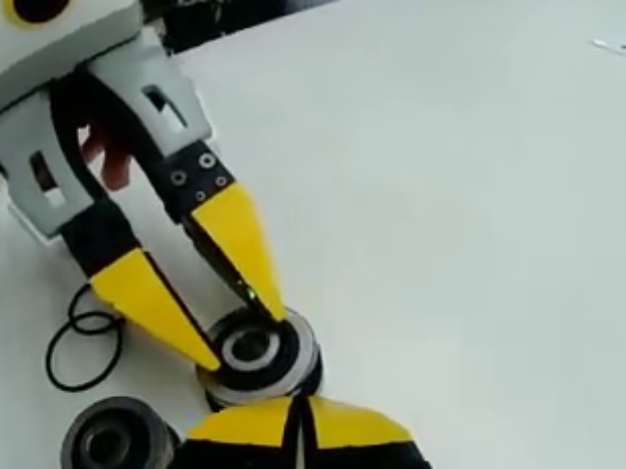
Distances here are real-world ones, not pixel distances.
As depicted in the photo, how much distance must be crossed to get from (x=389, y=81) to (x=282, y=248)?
0.204 metres

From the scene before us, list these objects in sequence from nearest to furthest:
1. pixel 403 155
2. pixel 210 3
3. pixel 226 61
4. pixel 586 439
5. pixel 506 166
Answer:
pixel 586 439 → pixel 506 166 → pixel 403 155 → pixel 226 61 → pixel 210 3

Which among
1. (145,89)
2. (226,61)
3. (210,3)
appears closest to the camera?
(145,89)

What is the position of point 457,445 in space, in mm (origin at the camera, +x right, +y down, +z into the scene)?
(45, 66, 115)

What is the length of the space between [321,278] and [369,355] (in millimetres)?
45

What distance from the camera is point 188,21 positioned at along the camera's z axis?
10.341 feet

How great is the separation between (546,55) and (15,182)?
41.7 centimetres

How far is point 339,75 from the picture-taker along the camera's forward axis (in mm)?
368

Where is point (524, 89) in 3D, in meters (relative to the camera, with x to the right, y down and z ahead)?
(0.164, -0.107, 0.285)

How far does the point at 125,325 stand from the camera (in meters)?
0.181

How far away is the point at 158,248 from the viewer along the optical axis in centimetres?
22.1

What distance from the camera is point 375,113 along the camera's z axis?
29.4 centimetres

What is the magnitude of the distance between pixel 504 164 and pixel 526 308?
10.2 cm

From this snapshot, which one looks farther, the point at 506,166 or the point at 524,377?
the point at 506,166

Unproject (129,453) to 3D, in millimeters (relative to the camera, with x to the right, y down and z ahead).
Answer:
(-55, 70, 111)

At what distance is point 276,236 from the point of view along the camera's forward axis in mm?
211

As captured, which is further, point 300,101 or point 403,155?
point 300,101

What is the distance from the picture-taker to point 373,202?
21.7cm

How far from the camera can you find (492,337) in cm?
14.2

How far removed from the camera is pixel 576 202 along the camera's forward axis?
18.3 cm

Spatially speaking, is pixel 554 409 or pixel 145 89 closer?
pixel 554 409

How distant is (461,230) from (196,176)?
11.9 centimetres

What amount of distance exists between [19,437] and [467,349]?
185mm
